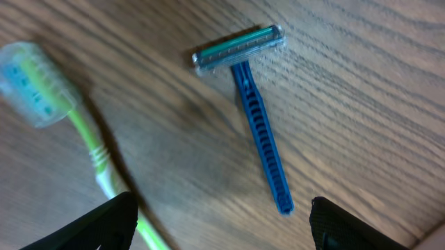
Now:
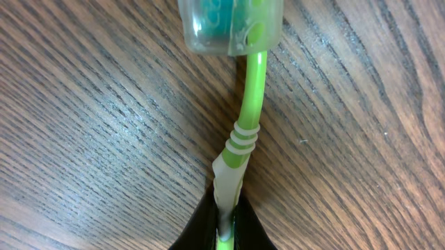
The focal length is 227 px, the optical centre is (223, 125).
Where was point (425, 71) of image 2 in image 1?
[193, 96]
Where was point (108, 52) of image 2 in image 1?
[19, 124]
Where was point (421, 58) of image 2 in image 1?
[187, 90]
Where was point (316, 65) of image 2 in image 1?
[134, 106]
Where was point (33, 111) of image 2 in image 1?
out of view
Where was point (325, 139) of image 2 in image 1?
[160, 145]
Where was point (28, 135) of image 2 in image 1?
out of view
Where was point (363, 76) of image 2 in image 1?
[162, 106]
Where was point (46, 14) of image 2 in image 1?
out of view
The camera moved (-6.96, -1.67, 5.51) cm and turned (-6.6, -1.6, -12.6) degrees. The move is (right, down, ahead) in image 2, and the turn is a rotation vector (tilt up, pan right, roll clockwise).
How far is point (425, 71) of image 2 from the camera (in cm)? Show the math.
Match in image 1: (193, 96)
Lens distortion: small
With the camera's turn undone = (193, 96) rotated by (6.6, 1.6, 12.6) degrees = (209, 64)
Parallax in x = 209 − 425 = -216 px
Pixels from centre = 209 − 223 = -14 px
Depth = (focal length × move right − pixels from centre × move ahead) / parallax = (227 × (-6.96) − (-14) × 5.51) / (-216) = (-1579.92 − (-77.14)) / (-216) = -1502.78 / (-216) = 7.0 cm
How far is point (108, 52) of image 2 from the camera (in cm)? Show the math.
Match in image 1: (19, 124)
Lens distortion: small
With the camera's turn undone = (19, 124) rotated by (6.6, 1.6, 12.6) degrees = (34, 55)
Parallax in x = 34 − 108 = -74 px
Pixels from centre = 34 − 223 = -189 px
Depth = (focal length × move right − pixels from centre × move ahead) / parallax = (227 × (-6.96) − (-189) × 5.51) / (-74) = (-1579.92 − (-1041.39)) / (-74) = -538.53 / (-74) = 7.3 cm
